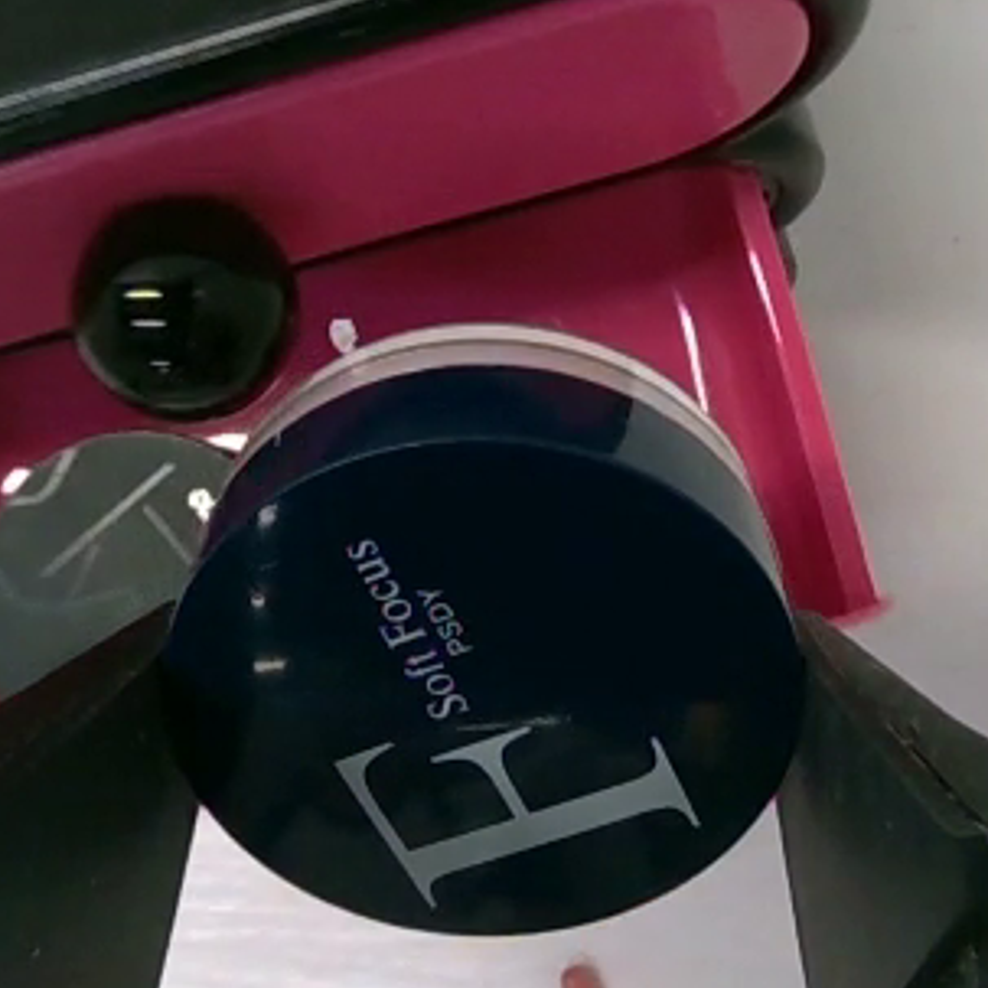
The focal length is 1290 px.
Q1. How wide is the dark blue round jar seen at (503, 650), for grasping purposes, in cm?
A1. 5.9cm

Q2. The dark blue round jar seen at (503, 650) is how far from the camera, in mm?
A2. About 121mm.

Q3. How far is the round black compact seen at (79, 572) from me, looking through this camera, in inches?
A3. About 8.8in from the camera.

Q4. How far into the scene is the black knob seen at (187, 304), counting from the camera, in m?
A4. It's roughly 0.163m from the lens.

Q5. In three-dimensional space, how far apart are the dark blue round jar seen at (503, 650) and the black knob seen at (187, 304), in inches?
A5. Roughly 2.8in in a straight line.

